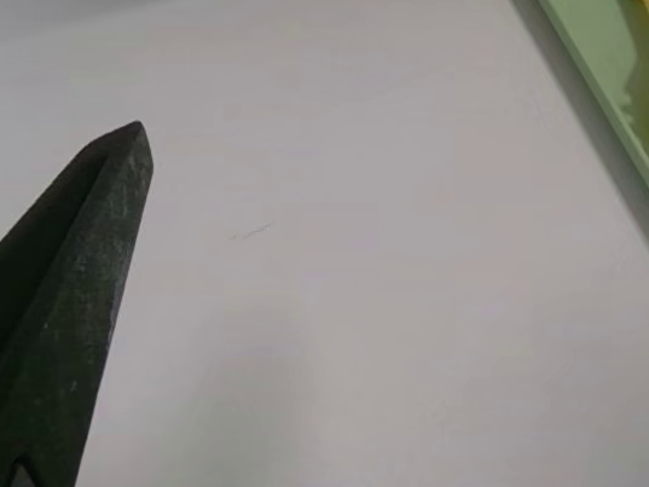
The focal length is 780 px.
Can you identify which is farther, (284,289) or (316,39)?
(316,39)

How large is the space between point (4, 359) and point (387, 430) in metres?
0.201

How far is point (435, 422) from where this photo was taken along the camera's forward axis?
26.8 centimetres

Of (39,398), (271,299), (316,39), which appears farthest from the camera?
(316,39)

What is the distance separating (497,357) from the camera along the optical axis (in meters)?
0.275

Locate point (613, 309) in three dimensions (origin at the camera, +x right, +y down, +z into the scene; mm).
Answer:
(106, 24, 280)

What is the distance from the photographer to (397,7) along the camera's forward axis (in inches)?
13.49

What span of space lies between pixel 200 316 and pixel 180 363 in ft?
0.059

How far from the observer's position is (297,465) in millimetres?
264

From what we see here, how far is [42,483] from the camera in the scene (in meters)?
0.086

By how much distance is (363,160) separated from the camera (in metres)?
0.311

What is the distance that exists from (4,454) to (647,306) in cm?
25.1

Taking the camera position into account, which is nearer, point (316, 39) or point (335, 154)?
point (335, 154)

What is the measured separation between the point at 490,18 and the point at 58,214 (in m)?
0.277

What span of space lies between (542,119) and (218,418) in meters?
0.172

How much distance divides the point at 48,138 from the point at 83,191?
0.232 metres

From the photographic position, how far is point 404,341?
11.01 inches

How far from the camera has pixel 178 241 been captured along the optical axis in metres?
0.301

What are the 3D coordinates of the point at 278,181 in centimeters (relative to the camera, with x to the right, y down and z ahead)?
(-1.7, -2.5, 30.9)

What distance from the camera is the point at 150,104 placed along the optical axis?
32.7 cm

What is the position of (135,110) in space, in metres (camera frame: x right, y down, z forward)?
(-0.078, -0.056, 0.326)

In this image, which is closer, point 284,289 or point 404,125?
point 284,289

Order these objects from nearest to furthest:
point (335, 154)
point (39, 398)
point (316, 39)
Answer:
1. point (39, 398)
2. point (335, 154)
3. point (316, 39)
